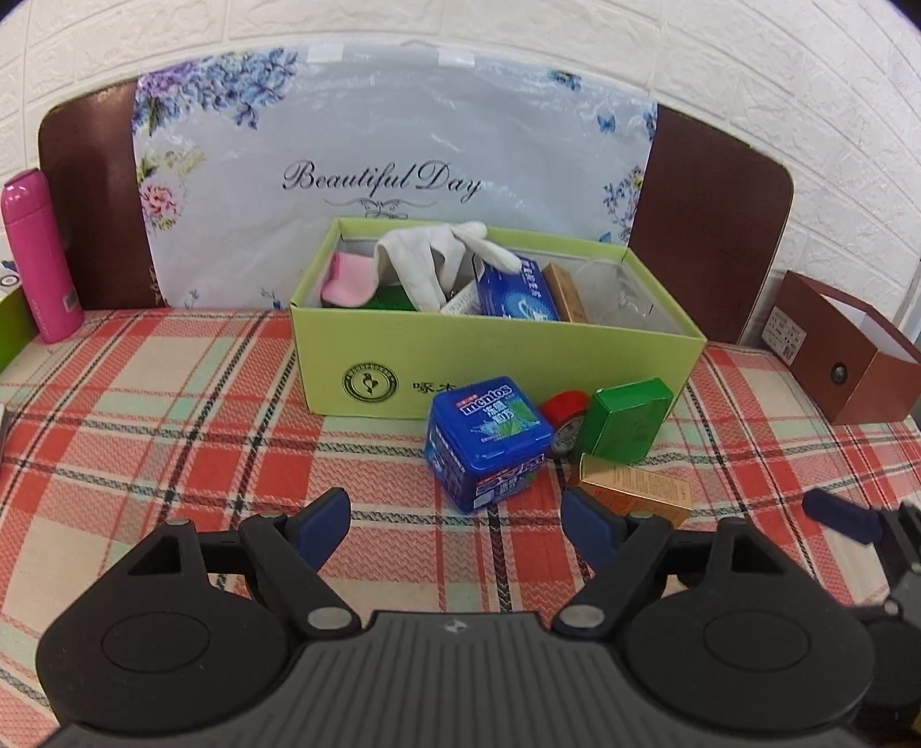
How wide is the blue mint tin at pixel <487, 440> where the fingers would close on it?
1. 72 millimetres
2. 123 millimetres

1

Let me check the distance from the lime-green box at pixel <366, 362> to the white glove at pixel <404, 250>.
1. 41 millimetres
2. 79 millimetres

2

